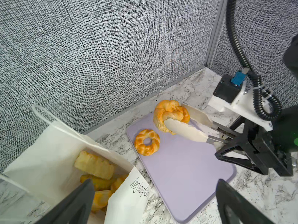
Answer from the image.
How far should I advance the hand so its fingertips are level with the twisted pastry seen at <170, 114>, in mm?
around 177 mm
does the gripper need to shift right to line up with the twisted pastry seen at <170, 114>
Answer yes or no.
yes
